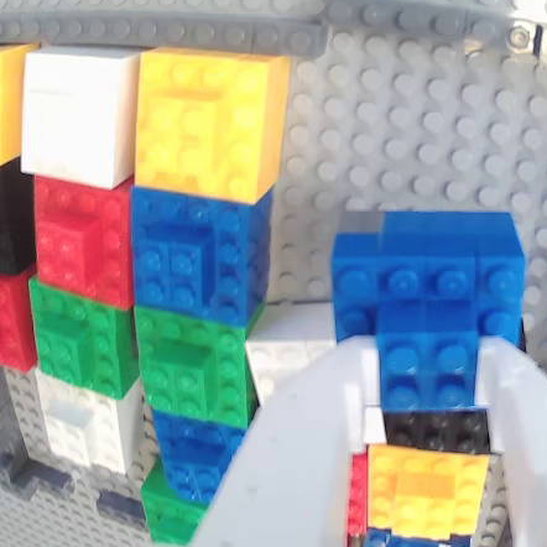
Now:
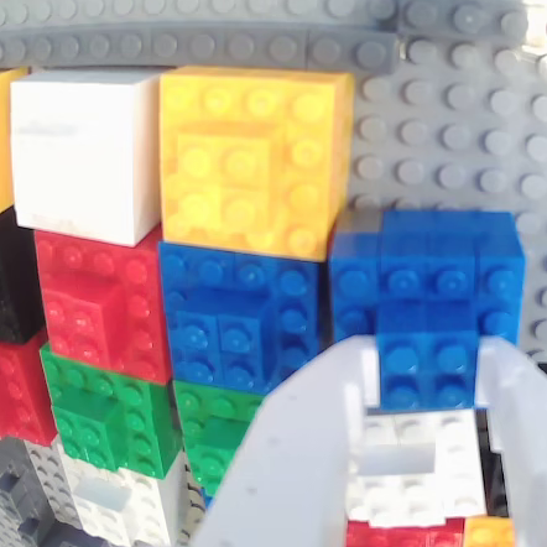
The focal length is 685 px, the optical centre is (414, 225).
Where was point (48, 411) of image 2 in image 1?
[31, 337]
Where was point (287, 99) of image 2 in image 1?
[233, 74]
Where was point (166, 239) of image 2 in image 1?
[137, 183]
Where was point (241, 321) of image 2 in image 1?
[188, 248]
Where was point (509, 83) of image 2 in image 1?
[410, 68]
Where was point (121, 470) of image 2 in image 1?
[87, 392]
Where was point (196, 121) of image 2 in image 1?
[164, 89]
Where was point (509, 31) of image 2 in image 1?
[408, 26]
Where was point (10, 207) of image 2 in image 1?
[17, 157]
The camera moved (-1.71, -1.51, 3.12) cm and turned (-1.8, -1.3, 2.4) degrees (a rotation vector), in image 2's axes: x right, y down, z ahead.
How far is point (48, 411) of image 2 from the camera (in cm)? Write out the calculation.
In image 1: (31, 337)
Lens distortion: too large to triangulate
Depth ≈ 14.8 cm
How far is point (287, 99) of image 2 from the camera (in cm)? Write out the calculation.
In image 1: (233, 74)
Lens distortion: too large to triangulate
Depth ≈ 11.1 cm
